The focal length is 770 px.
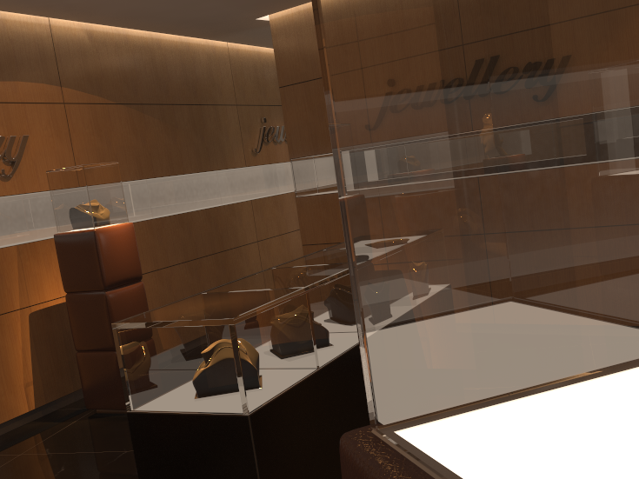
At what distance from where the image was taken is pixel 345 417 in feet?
11.7

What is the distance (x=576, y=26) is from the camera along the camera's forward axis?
0.33 metres

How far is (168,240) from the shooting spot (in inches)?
315

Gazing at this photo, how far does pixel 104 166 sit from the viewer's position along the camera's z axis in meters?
6.19

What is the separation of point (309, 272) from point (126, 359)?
3.48ft

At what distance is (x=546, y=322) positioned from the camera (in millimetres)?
388

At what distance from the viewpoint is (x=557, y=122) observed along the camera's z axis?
0.35 metres

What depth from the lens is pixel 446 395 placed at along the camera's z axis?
513mm

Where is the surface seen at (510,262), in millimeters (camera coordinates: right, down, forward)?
(102, 12, 411)

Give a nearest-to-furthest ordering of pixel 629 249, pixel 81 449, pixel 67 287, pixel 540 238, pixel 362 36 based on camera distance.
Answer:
pixel 629 249
pixel 540 238
pixel 362 36
pixel 81 449
pixel 67 287

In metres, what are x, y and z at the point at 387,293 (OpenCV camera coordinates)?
(0.05, 0.04, 0.58)

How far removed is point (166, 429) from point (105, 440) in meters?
2.74

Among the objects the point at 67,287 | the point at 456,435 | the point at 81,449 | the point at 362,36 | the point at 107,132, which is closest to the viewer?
the point at 456,435

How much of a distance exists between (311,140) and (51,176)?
2.76 meters

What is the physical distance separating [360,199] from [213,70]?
28.5ft

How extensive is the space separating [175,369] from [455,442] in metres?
2.62

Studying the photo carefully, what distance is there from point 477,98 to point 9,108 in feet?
21.6

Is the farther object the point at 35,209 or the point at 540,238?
the point at 35,209

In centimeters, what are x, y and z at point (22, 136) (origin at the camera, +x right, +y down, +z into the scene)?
(-245, -85, 643)

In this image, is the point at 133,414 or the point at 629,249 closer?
the point at 629,249

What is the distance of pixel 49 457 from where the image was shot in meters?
5.36

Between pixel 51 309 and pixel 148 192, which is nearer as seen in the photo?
pixel 51 309

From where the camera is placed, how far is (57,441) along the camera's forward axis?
571 cm
